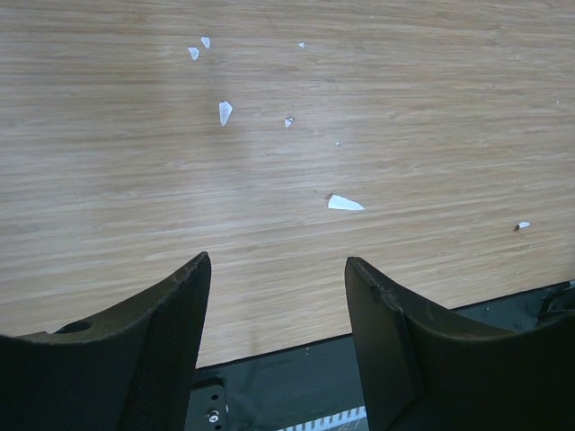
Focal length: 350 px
Query: Is the small white scrap at (x=338, y=202) within a radius of 9.5 centimeters around the gripper fingertips? (Y/N)
Result: N
